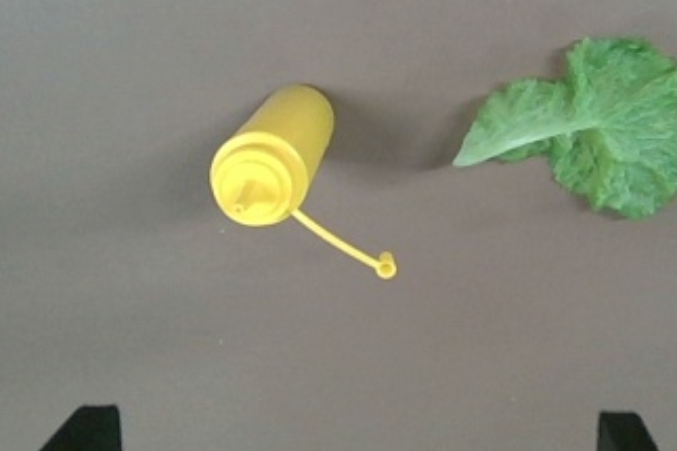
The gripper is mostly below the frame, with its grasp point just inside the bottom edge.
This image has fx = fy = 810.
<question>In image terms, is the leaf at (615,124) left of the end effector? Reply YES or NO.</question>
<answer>NO.</answer>
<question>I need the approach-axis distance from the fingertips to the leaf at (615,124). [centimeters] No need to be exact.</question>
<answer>35</answer>
